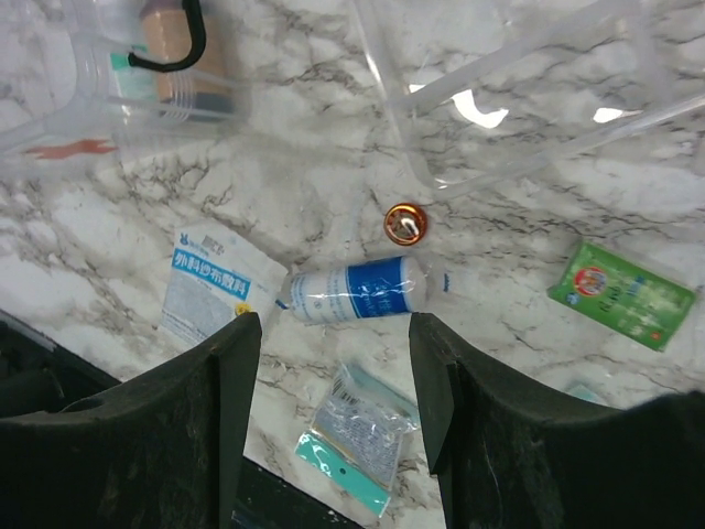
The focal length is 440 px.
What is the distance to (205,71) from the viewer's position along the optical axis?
0.27 meters

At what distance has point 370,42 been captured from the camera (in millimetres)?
253

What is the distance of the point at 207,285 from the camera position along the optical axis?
320 mm

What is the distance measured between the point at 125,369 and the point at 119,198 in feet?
0.52

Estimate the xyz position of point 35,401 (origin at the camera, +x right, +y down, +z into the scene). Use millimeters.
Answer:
(-302, 128, 406)

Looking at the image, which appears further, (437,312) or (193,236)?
(193,236)

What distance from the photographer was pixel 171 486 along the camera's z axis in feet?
0.24

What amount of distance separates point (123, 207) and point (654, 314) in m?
0.38

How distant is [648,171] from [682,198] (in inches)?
0.81

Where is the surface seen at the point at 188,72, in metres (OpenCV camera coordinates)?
(-0.100, -0.117, 0.259)

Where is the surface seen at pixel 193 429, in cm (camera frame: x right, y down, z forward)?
(-3.1, 3.2, 8.4)

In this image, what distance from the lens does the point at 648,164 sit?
212 millimetres

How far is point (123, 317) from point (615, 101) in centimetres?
40.0

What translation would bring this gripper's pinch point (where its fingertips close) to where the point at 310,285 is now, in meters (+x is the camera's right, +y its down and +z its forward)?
(-0.020, -0.006, 0.116)

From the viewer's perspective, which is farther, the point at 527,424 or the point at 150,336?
the point at 150,336

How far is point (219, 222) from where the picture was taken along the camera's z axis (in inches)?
12.11

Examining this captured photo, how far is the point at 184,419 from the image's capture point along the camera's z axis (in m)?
0.08

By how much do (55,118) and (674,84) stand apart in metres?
0.29

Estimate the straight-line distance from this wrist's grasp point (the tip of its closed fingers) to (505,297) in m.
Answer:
0.14

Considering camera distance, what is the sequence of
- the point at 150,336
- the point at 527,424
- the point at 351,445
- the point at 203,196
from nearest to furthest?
the point at 527,424 < the point at 351,445 < the point at 203,196 < the point at 150,336

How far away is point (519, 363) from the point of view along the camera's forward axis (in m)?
0.26

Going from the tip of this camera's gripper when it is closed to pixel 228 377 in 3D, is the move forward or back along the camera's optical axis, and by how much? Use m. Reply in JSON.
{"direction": "back", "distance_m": 0.041}

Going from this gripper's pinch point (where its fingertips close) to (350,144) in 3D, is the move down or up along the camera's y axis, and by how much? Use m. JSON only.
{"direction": "up", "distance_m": 0.094}

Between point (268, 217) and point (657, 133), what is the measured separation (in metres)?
0.23

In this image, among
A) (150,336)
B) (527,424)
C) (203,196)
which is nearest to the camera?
(527,424)

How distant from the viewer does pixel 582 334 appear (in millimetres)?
240

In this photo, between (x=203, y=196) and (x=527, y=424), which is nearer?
(x=527, y=424)
